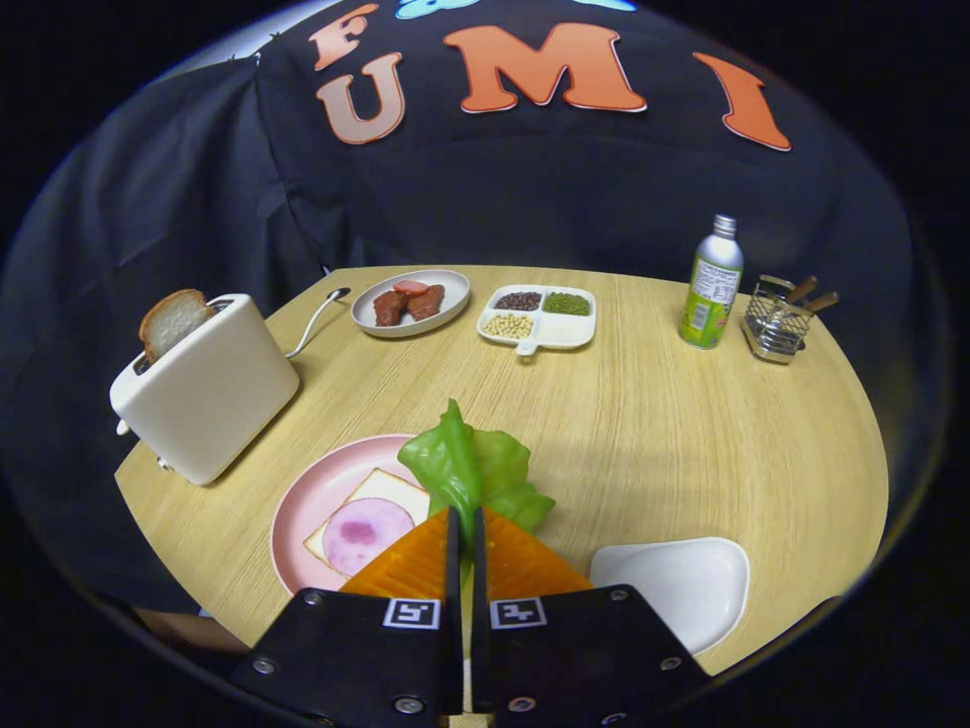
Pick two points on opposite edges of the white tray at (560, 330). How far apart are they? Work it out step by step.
Actual span: about 16.7 cm
Edge pixels: (477, 320), (596, 320)
Span in pixels = 596 - 477 = 119 px
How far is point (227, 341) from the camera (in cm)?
29.0
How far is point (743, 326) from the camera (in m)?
0.36
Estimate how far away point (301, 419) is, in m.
0.39
